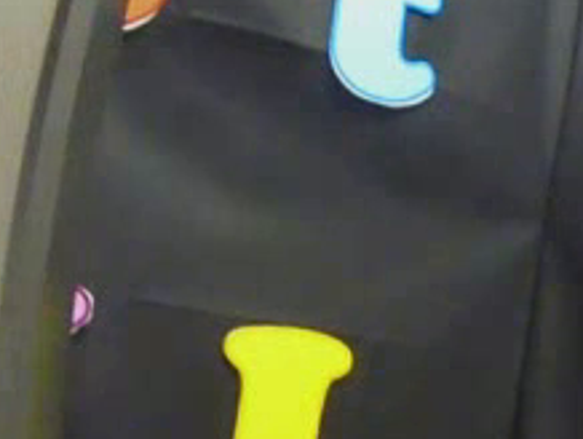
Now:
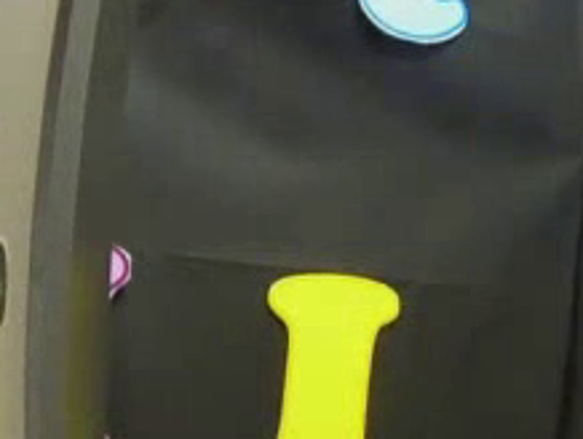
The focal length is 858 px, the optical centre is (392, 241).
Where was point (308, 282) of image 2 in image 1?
[265, 333]
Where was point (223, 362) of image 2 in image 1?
[176, 406]
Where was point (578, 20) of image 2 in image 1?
[544, 89]
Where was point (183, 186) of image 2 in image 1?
[150, 232]
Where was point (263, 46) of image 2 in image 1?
[237, 102]
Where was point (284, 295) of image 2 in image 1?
[240, 344]
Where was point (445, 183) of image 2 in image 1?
[403, 242]
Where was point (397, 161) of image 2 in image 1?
[357, 219]
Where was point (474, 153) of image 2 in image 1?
[433, 214]
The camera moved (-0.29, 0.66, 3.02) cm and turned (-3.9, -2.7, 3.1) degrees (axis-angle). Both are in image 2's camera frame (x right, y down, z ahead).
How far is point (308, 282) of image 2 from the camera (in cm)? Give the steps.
In image 1: (265, 333)
Lens distortion: too large to triangulate
Depth by eye ≈ 105.2 cm
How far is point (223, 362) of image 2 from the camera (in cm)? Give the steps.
In image 1: (176, 406)
Lens distortion: too large to triangulate
Depth by eye ≈ 100.7 cm
